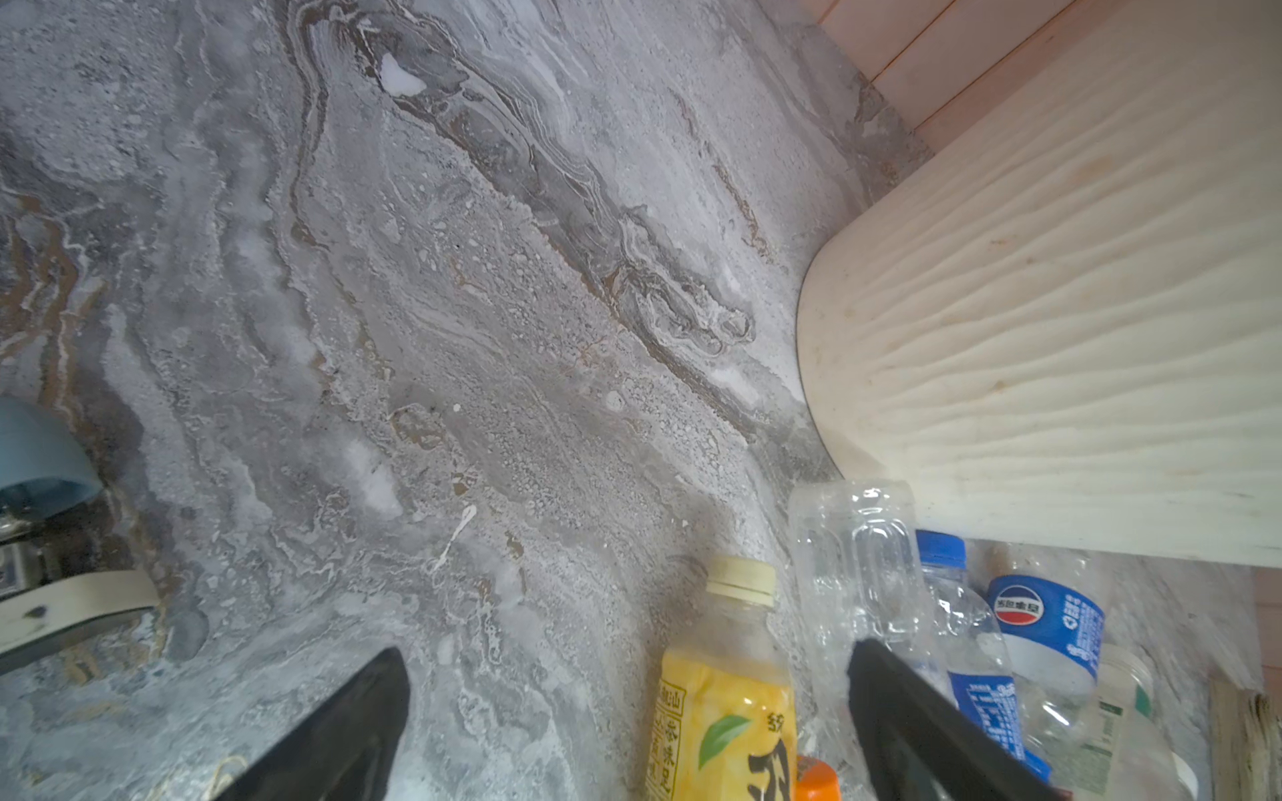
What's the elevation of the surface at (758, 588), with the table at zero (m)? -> 0.043 m
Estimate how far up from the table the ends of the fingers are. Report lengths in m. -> 0.115 m
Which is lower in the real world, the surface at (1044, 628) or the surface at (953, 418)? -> the surface at (1044, 628)
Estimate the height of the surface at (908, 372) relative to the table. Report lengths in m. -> 0.072 m
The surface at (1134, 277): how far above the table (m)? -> 0.155 m
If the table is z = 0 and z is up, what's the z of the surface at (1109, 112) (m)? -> 0.159 m
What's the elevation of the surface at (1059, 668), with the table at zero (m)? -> 0.049 m
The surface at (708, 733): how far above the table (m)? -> 0.049 m
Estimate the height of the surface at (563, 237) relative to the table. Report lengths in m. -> 0.000 m
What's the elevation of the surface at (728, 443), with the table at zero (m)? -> 0.000 m
